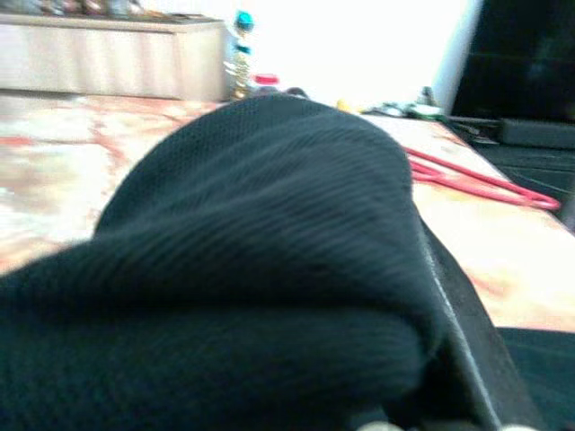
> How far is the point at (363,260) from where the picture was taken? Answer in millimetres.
69 mm
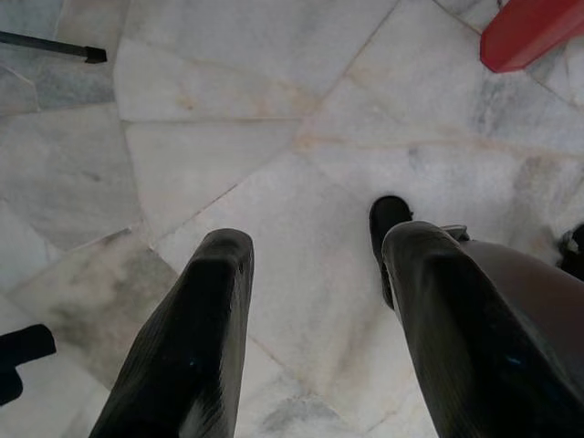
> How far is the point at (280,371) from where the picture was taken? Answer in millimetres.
686 mm
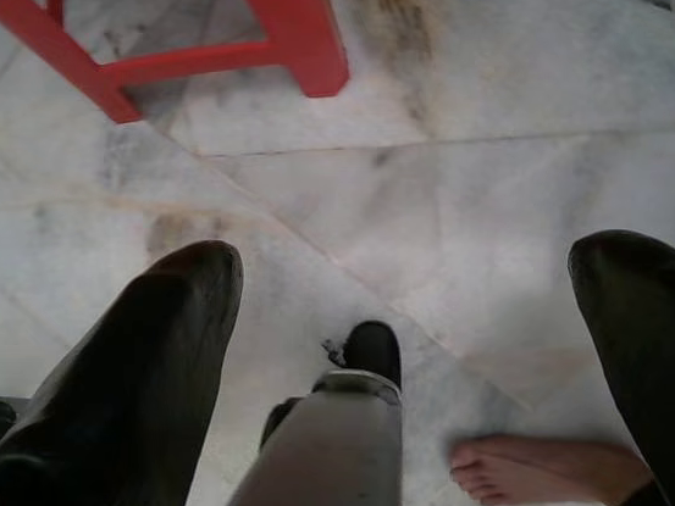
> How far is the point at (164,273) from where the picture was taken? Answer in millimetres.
79 mm
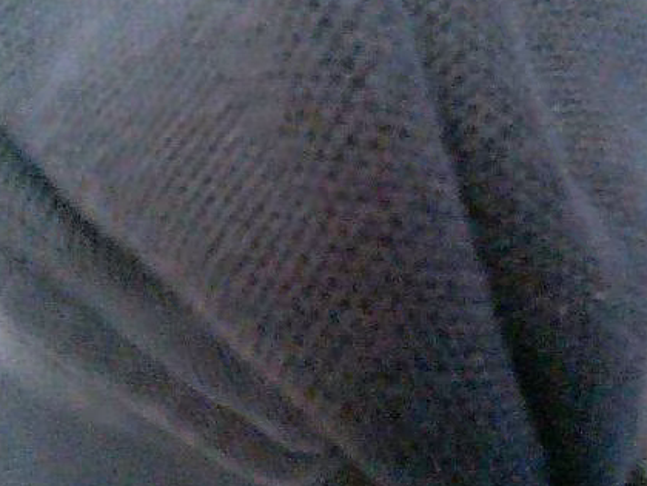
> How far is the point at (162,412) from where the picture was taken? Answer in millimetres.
74 mm
